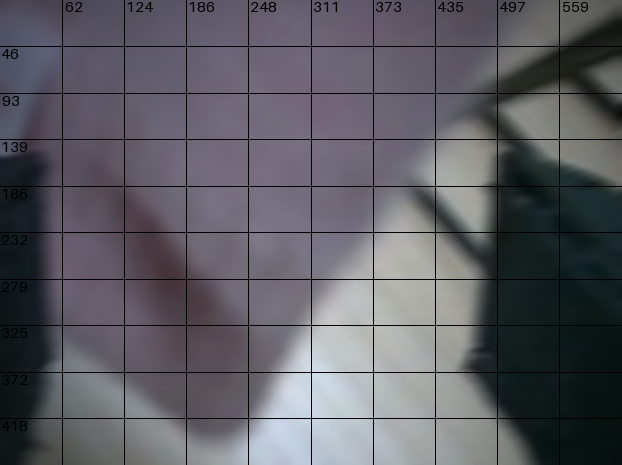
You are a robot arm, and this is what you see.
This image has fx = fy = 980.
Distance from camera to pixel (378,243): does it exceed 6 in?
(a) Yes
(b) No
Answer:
a
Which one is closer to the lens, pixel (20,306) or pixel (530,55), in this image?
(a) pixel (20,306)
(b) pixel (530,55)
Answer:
a
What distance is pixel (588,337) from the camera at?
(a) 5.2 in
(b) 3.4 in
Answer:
b
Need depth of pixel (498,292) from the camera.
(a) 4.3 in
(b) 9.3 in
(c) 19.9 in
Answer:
a
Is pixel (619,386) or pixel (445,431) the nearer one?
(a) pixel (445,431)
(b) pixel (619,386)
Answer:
b
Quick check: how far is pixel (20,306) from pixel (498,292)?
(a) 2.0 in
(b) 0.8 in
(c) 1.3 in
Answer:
a
